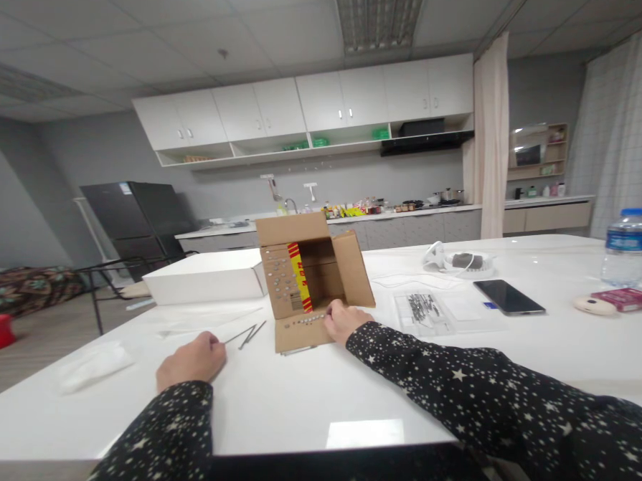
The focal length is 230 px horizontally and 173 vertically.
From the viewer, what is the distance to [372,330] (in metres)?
0.36

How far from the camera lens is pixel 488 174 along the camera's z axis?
6.103 feet

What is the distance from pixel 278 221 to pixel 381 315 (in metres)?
0.35

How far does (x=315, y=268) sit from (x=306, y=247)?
0.293ft

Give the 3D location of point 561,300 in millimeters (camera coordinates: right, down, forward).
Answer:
(508, 171, 391)

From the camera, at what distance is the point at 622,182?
1.68 meters

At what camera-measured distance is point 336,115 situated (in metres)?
2.17

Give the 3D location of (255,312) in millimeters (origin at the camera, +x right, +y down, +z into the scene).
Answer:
(-166, 251, 635)

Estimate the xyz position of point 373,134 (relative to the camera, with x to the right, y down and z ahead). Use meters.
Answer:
(0.545, -1.463, 2.272)

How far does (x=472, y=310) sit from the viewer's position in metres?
0.43

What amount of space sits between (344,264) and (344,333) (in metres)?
0.16

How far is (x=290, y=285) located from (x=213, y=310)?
1.158 feet

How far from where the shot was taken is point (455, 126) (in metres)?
2.06

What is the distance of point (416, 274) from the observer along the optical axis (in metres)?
0.68

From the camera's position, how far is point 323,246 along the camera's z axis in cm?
62.6

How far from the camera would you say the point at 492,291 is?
478 mm
